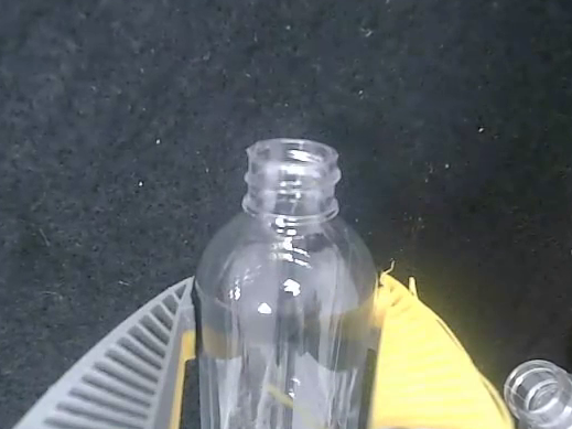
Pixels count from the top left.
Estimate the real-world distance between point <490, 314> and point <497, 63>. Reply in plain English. That's roughly 0.074 metres.
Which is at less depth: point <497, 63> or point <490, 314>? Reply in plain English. It looks like point <497, 63> is nearer.
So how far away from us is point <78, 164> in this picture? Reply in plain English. Around 0.131 metres.
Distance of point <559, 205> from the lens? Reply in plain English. Approximately 0.146 metres.
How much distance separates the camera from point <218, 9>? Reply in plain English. Point <218, 9> sits about 0.121 metres away.
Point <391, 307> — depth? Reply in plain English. That's 0.116 metres.
